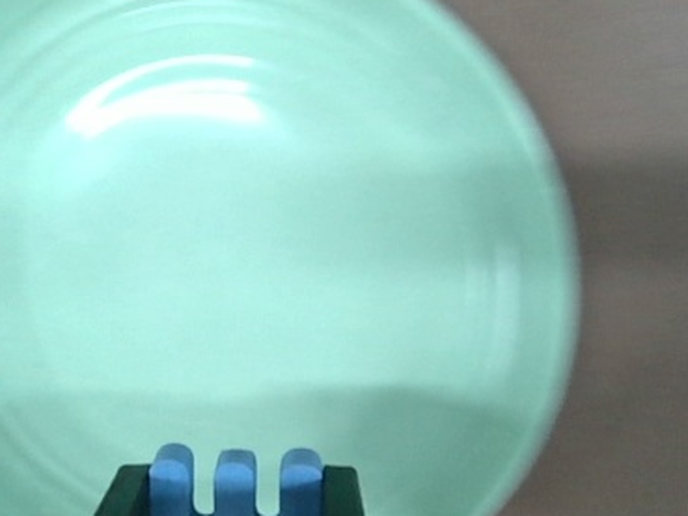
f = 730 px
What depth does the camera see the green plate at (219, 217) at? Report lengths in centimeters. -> The depth of the green plate at (219, 217) is 21.2 centimeters.
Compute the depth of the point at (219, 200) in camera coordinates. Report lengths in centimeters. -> From where the picture was taken, the point at (219, 200) is about 21.1 centimeters away.
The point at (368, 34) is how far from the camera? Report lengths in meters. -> From the viewpoint of this photo, the point at (368, 34) is 0.194 meters away.
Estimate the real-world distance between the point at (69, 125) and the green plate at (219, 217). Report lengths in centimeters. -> The point at (69, 125) and the green plate at (219, 217) sit about 5.2 centimeters from each other.
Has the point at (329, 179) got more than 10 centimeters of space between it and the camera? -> Yes
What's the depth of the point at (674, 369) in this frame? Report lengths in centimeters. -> The estimated depth of the point at (674, 369) from the camera is 22.1 centimeters.
